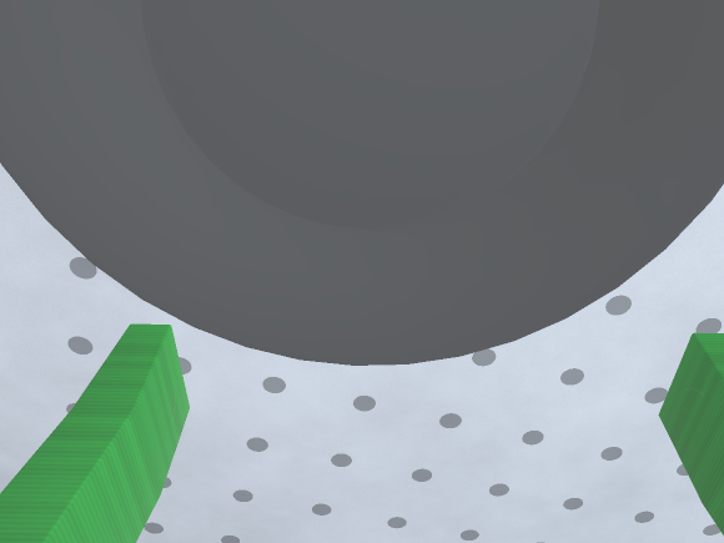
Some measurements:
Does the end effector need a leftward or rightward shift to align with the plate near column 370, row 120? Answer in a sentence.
From the hand's current position, the plate near column 370, row 120 is to the left.
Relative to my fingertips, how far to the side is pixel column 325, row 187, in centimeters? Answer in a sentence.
The lateral shift required before the jaws line up with pixel column 325, row 187 is 2.9 centimeters to the left.
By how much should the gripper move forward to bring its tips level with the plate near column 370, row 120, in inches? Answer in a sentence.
Moving straight along its axis, the tool tip reaches the level of the plate near column 370, row 120 after 5.2 inches.
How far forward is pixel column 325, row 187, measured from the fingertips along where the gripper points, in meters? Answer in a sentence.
Looking down the gripper's axis, the fingertips are behind pixel column 325, row 187 by 0.131 meters.
